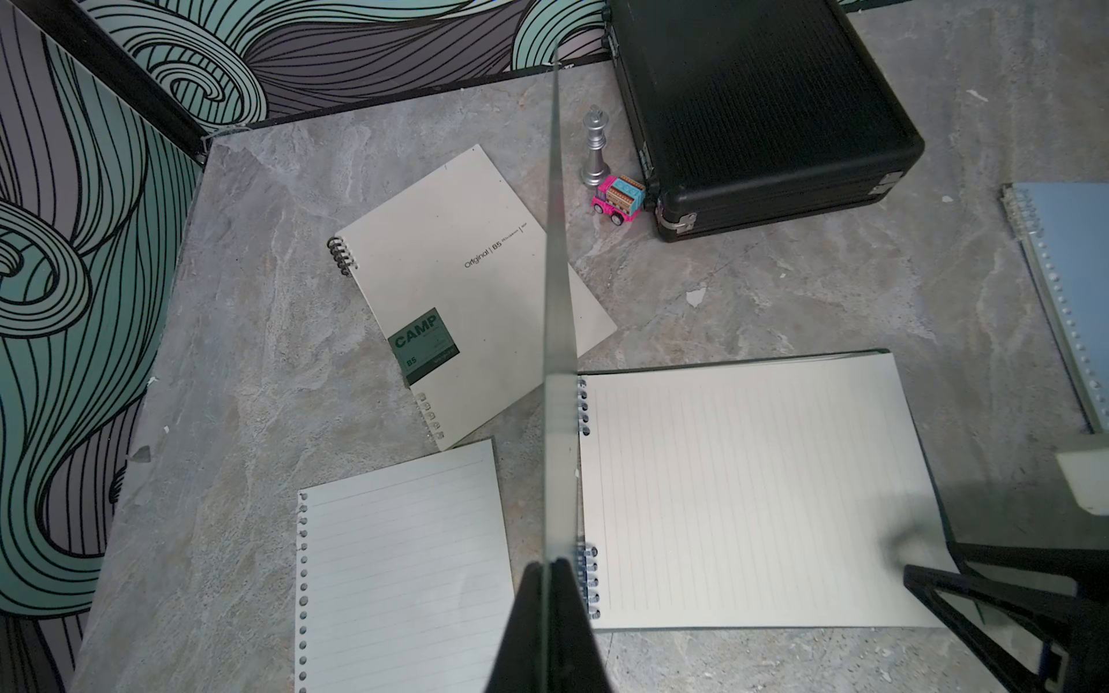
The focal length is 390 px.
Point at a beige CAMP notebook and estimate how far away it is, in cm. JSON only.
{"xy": [448, 249], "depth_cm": 40.3}
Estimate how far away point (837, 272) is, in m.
0.349
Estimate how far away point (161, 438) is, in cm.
37.7
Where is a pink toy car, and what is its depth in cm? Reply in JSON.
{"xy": [618, 200], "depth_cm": 36.7}
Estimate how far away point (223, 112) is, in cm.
52.2
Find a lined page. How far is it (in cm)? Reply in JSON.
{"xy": [402, 552], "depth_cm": 31.5}
